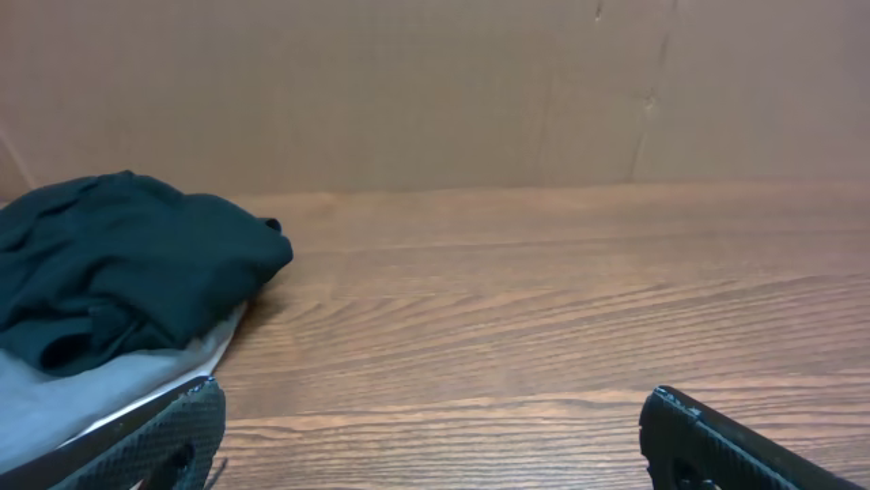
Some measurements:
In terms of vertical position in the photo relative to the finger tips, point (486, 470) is further down.
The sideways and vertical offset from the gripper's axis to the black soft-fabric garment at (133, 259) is 18.9 cm left and 5.6 cm down.
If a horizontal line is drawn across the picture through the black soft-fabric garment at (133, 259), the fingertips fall below it.
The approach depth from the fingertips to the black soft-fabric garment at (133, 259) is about 17.2 cm.
